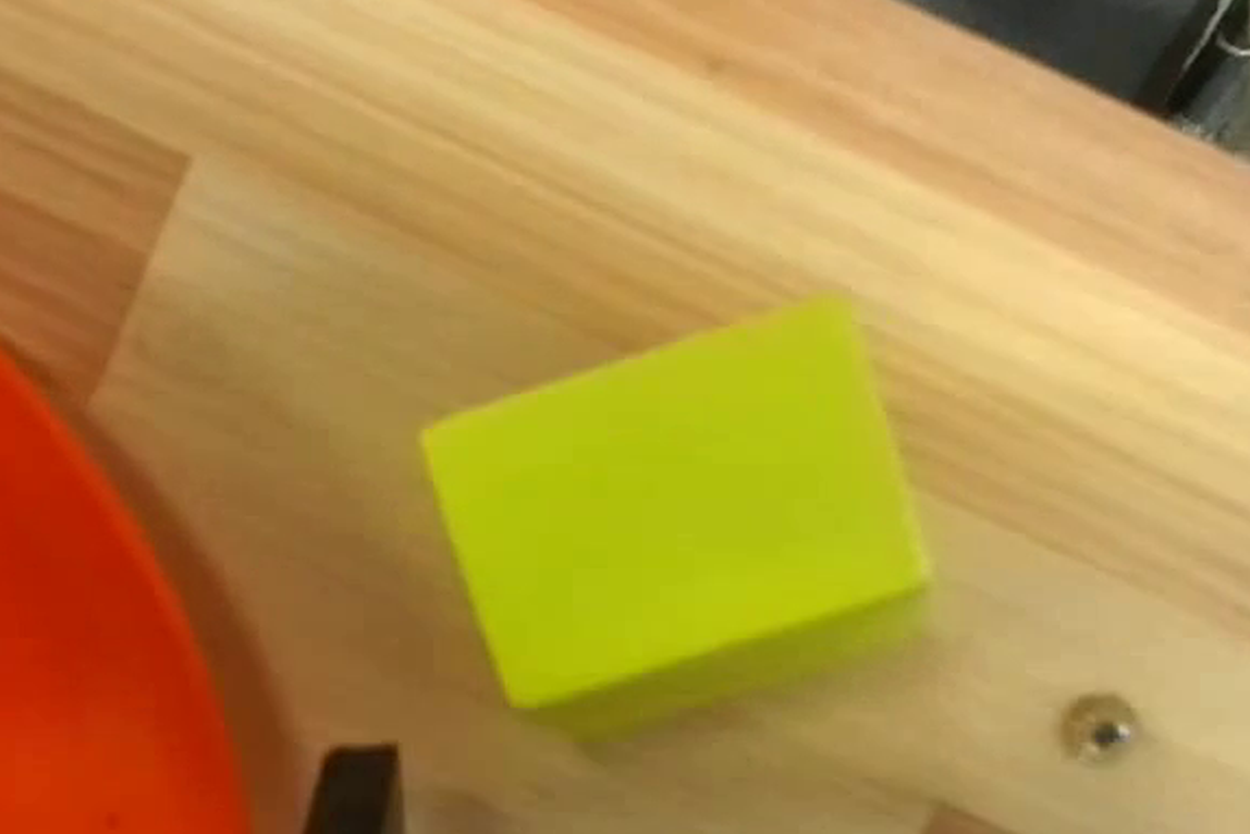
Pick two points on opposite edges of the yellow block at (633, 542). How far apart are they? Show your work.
Real size: about 4.1 cm
Edge pixels: (471, 595), (896, 457)
Size in the image = sqrt((896 - 471)^2 + (595 - 457)^2) = 447 px
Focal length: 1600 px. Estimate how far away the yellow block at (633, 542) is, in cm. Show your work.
Depth = focal length * real size / size in the image = 1600 * 4.1 / 447 = 14.7 cm
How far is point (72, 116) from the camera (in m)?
0.187
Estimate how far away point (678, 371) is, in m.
0.147
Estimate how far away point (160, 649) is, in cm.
18.8
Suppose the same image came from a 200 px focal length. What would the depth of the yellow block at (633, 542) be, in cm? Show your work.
Depth = focal length * real size / size in the image = 200 * 4.1 / 447 = 1.8 cm
